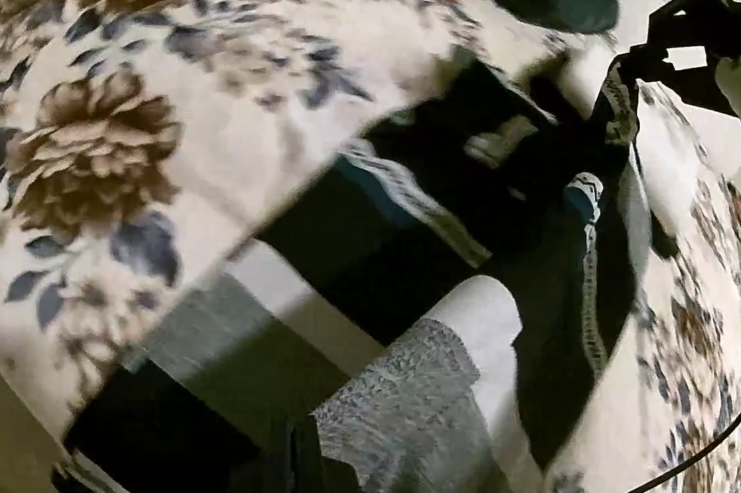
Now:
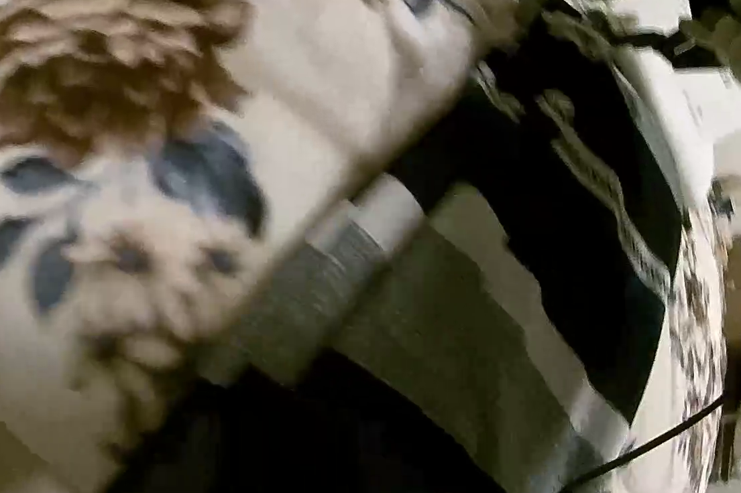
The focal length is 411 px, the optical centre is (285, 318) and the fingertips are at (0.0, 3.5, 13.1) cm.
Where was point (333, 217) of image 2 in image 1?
[216, 271]
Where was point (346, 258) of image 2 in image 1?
[221, 298]
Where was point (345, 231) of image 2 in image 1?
[221, 280]
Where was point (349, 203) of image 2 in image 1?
[227, 261]
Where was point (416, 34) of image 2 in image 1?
[303, 124]
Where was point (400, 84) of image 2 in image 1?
[285, 167]
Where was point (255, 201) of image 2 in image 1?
[172, 263]
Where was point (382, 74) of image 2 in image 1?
[272, 162]
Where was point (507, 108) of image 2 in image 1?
[376, 170]
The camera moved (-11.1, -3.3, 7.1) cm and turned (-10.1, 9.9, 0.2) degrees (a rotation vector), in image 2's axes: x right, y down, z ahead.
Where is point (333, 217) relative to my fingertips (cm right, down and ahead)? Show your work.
Match in image 1: (216, 271)
Lens distortion: small
Without the rotation = (216, 271) rotated by (10.1, -9.9, -0.2) degrees = (135, 191)
Shift in x = 135 - 333 = -198 px
Pixels from centre = 135 - 285 = -150 px
Depth = (focal length × move right - pixels from centre × move ahead) / shift = (411 × (-11.1) - (-150) × 7.1) / (-198) = (-4562.1 - (-1065)) / (-198) = -3497.1 / (-198) = 17.7 cm
Right of the camera ≈ 2.1 cm
Down from the camera ≈ -4.5 cm
Offset = (right, down, depth) - fingertips = (2.1, -4.5, 17.7) - (0.0, 3.5, 13.1) = (2.1, -8.0, 4.6) cm
Between the fingers? no
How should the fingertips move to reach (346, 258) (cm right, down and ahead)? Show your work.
Match in image 1: (221, 298)
Lens distortion: small
Without the rotation = (221, 298) rotated by (10.1, -9.9, -0.2) degrees = (142, 222)
Shift in x = 142 - 346 = -204 px
Pixels from centre = 142 - 285 = -143 px
Depth = (focal length × move right - pixels from centre × move ahead) / shift = (411 × (-11.1) - (-143) × 7.1) / (-204) = (-4562.1 - (-1015.3)) / (-204) = -3546.8 / (-204) = 17.4 cm
Right of the camera = (x - centre x) × depth / focal length = (346 - 285) × 17.4 / 411 = 2.6 cm
Down from the camera = (y - centre y) × depth / focal length = (258 - 318) × 17.4 / 411 = -2.5 cm
Offset = (right, down, depth) - fingertips = (2.6, -2.5, 17.4) - (0.0, 3.5, 13.1) = (2.6, -6.0, 4.3) cm
Between the fingers? no
